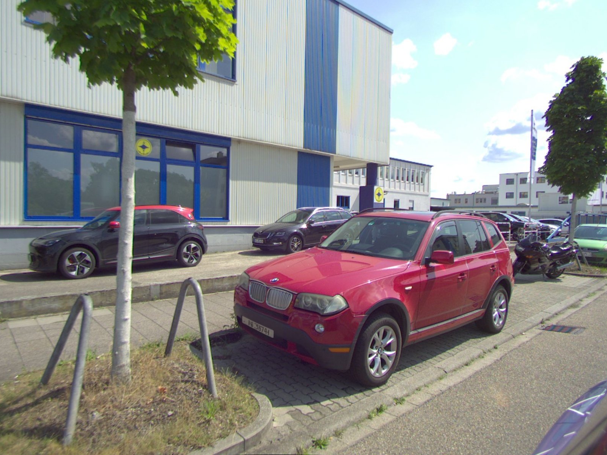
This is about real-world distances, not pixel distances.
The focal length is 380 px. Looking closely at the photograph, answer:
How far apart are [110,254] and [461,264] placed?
24.3 feet

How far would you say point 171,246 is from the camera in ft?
31.1

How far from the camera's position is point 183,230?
9680 millimetres

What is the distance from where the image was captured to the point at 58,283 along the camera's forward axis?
7.29 m

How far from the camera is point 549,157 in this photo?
40.8 ft

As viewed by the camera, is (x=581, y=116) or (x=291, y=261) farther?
(x=581, y=116)

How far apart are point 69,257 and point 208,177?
5.80m

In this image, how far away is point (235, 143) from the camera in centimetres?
1349

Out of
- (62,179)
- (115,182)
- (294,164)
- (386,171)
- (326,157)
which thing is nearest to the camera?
(62,179)

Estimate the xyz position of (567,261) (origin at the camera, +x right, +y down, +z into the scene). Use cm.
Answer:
(704, 88, 1063)

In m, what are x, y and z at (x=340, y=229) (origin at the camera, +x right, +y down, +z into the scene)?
(0.52, 0.03, 5.31)

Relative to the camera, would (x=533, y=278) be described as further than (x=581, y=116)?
No

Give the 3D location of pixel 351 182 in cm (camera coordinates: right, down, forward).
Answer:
(486, -439, 3887)

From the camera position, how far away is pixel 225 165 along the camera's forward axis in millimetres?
13354

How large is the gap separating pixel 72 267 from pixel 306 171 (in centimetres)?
1009

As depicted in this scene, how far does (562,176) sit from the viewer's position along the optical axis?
12253 millimetres

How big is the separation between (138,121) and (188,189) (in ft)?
32.2

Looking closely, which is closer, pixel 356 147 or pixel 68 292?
pixel 68 292

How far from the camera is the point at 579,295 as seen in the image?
836 cm

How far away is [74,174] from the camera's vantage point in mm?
10010

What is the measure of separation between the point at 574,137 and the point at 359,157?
26.7 feet

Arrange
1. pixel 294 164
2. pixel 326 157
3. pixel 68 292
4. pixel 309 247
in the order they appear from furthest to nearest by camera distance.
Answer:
pixel 326 157 > pixel 294 164 > pixel 68 292 > pixel 309 247

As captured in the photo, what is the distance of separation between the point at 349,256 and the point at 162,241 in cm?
661
